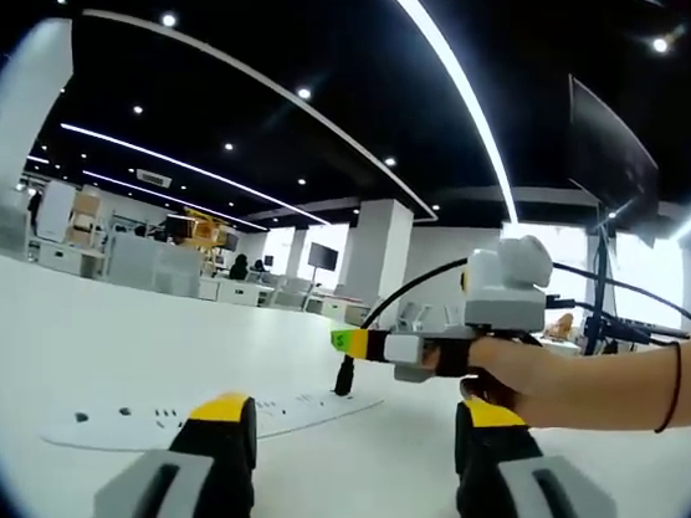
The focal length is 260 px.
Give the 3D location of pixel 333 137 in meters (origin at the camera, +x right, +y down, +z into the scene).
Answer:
(-0.165, -1.665, 3.301)

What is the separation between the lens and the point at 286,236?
6.40 metres

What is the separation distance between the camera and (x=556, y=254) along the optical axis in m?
3.36

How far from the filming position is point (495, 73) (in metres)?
1.62

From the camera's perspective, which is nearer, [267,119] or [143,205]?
[267,119]

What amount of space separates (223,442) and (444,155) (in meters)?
3.72

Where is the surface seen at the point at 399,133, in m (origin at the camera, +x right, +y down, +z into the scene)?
(0.676, -1.605, 3.011)

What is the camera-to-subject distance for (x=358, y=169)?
4022mm

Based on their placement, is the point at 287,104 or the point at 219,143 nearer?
the point at 287,104

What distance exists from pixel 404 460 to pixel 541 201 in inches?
166.19

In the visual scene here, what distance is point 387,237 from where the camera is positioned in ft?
13.82

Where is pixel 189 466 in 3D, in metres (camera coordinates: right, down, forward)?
(-0.051, 0.065, 0.052)

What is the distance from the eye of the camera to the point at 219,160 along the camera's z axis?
4307mm

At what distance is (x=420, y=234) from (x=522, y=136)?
3364 millimetres

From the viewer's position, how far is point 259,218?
6143 mm

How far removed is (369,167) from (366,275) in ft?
5.74

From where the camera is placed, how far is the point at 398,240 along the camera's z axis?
440.7cm

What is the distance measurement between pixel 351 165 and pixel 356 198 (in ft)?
3.79

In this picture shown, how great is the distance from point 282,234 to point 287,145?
3031 millimetres

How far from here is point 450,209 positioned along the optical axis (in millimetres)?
4518

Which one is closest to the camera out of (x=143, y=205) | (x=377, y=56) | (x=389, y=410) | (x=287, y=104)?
(x=389, y=410)

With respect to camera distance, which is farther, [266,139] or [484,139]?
[266,139]

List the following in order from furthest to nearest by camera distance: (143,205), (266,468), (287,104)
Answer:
1. (143,205)
2. (287,104)
3. (266,468)
